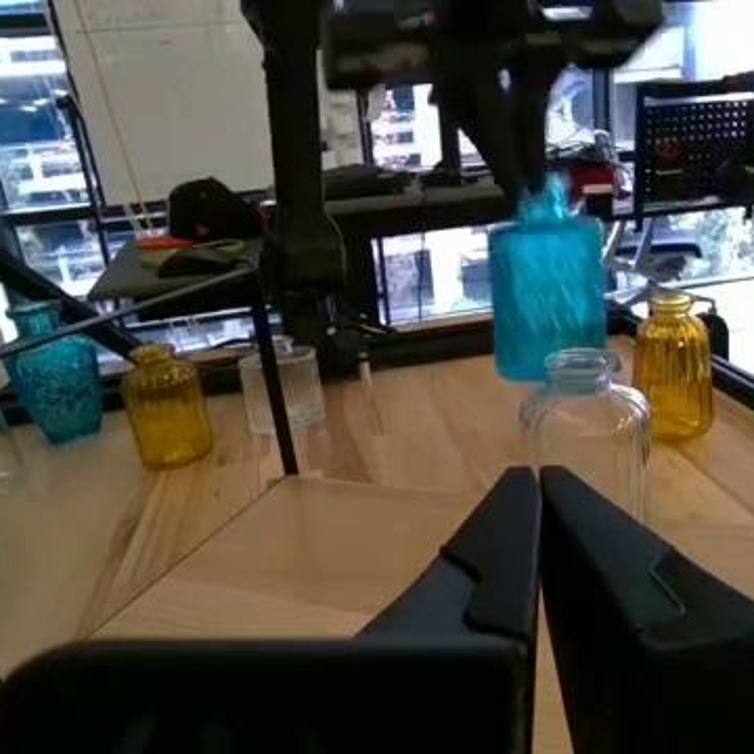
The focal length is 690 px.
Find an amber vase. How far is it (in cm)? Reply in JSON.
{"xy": [160, 388], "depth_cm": 56.2}
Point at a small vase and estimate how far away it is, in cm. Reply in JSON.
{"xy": [53, 369], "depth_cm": 61.7}
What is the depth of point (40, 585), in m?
0.426
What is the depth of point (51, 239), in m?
3.213
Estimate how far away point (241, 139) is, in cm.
309.1
